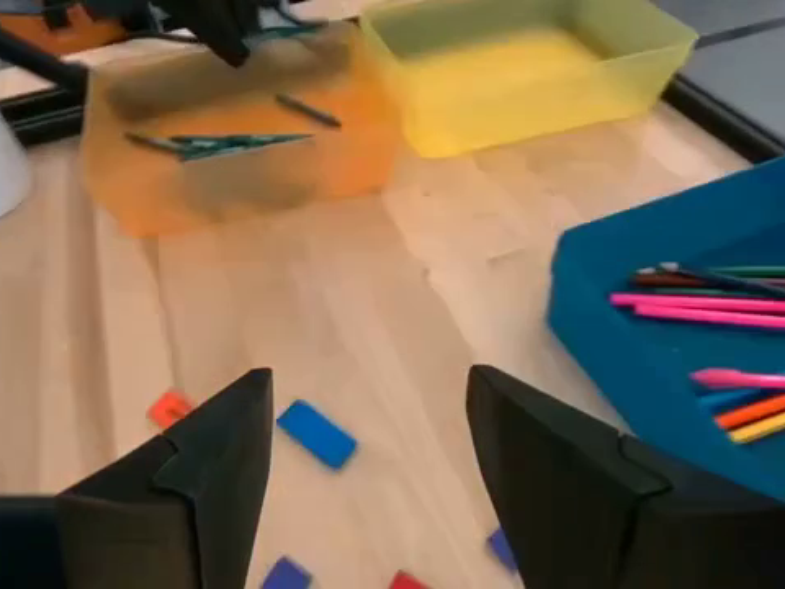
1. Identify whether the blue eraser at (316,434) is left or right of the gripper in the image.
I'm going with left.
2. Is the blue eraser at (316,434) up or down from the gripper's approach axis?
The gripper should go down.
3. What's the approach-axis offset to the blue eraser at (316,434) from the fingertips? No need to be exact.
It's 17 cm.
